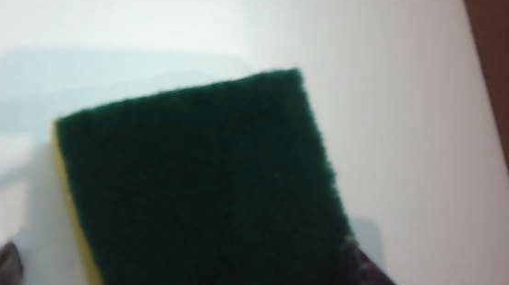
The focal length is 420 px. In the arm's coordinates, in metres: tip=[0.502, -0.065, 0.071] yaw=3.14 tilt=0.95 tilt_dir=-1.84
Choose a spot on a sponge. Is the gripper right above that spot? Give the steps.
Sponge: at (206, 205)
Spot straight below the gripper: (179, 259)
Gap right in the image ≈ 0.006 m
Gap up in the image ≈ 0.012 m
Image right, in the arm's axes = (cos(yaw), sin(yaw)) = (cos(3.14), sin(3.14)) = (-1.000, 0.002)
Image up, in the arm's axes = (-sin(yaw), cos(yaw)) = (-0.002, -1.000)
Move = gap right * image right + gap up * image up = 0.006 * (-1.000, 0.002) + 0.012 * (-0.002, -1.000) = (-0.006, -0.012) m
Target = tip + move = (0.502, -0.065) + (-0.006, -0.012) = (0.496, -0.077) m
Distance to move = sqrt((-0.006)^2 + (-0.012)^2) = 0.013 m
Lined up (within 0.02 m)? 0.013 < 0.02, so yes
